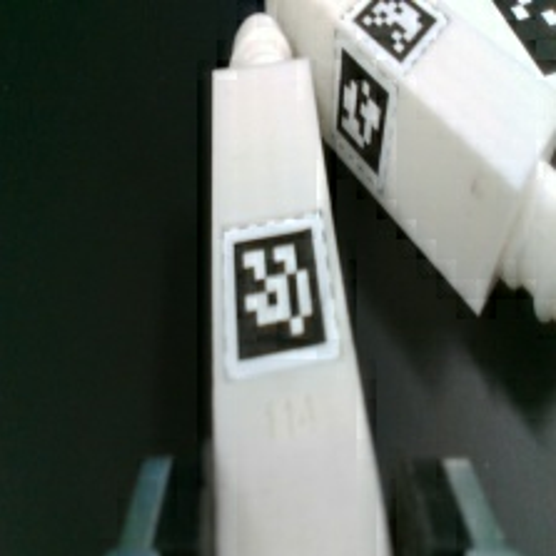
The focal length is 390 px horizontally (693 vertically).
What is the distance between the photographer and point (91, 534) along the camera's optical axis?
3.96 inches

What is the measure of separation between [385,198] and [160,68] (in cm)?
10.4

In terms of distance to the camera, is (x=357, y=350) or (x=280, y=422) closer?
(x=280, y=422)

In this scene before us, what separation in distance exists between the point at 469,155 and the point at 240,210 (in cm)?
6.2

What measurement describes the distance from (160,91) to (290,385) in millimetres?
116

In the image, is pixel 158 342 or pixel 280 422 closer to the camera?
pixel 280 422

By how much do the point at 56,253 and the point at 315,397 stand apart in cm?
10.2

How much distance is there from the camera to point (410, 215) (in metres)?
0.13

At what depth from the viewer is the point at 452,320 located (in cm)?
12.0

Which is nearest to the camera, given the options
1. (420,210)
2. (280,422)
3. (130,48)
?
(280,422)

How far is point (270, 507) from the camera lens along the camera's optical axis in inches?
2.54

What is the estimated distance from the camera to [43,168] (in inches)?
6.02

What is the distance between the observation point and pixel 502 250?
4.23 inches

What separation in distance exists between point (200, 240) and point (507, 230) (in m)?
0.09

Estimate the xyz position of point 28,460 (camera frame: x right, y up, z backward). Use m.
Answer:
(-0.068, -0.028, -0.109)

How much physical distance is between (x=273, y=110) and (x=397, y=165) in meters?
0.05

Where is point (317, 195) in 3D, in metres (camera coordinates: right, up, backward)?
(0.010, 0.012, -0.101)

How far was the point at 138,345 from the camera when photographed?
12.1 centimetres

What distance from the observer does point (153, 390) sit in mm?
115

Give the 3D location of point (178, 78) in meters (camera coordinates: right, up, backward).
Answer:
(-0.043, 0.049, -0.171)

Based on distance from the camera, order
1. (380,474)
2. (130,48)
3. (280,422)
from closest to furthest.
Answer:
1. (280,422)
2. (380,474)
3. (130,48)

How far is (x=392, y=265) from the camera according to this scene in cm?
12.8
